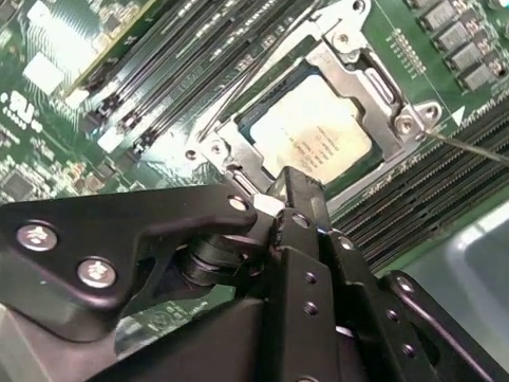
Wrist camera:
Q: To reach the thin socket lever at (490, 155), does the dark metal-framed socket at (353, 43) need to go left or right, judging by the image?
(1) right (2) left
A: 1
Q: In terms of width, is the cpu at (310, 139) smaller than 9.1 centimetres?
(1) No (2) Yes
A: 2
Q: For the thin socket lever at (490, 155), the stationary target, which direction must the cpu at (310, 139) be moved horizontally in the image?
(1) right (2) left
A: 1
Q: Toward the dark metal-framed socket at (353, 43), does the thin socket lever at (490, 155) need to move up or down in the image?
(1) down (2) up
A: 2
